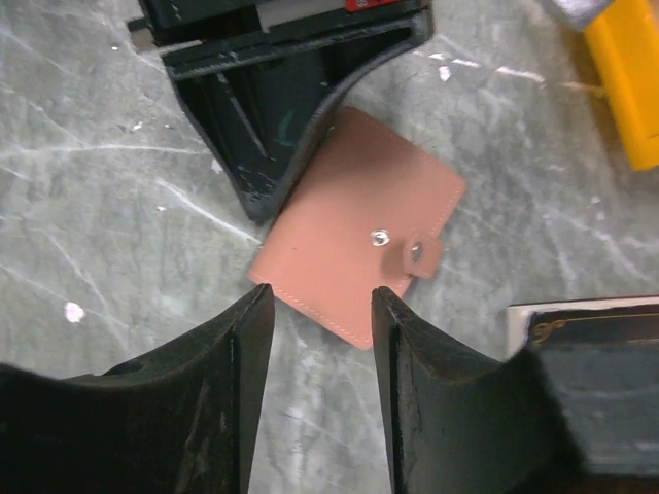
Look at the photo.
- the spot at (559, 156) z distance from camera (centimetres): 24.7
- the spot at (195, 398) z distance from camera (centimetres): 6.5
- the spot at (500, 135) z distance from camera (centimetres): 24.2
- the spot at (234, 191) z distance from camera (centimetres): 22.0
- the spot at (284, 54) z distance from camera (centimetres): 14.0
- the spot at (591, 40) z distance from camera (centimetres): 22.5
